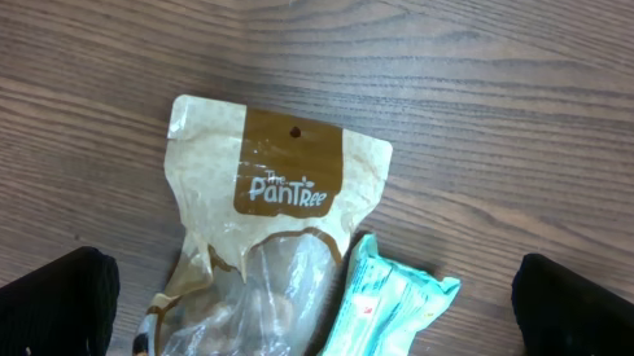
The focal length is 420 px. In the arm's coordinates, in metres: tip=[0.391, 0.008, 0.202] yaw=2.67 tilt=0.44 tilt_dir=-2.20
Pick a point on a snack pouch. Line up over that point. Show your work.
Snack pouch: pixel (276, 175)
Spot straight below the gripper: (290, 175)
Error right in the image ≈ -0.008 m
Error up in the image ≈ 0.000 m
Image right, in the arm's axes = (cos(yaw), sin(yaw)) = (cos(2.67), sin(2.67)) = (-0.891, 0.454)
Image up, in the arm's axes = (-sin(yaw), cos(yaw)) = (-0.454, -0.891)
Move = error right · image right + error up · image up = -0.008 · (-0.891, 0.454) + 0.000 · (-0.454, -0.891) = (0.007, -0.004) m
Goal = tip + move = (0.391, 0.008) + (0.007, -0.004) = (0.398, 0.004) m
Distance to move = √(0.007² + (-0.004)²) = 0.008 m
Lined up before the move (within 0.02 m)? 0.008 < 0.02, so yes
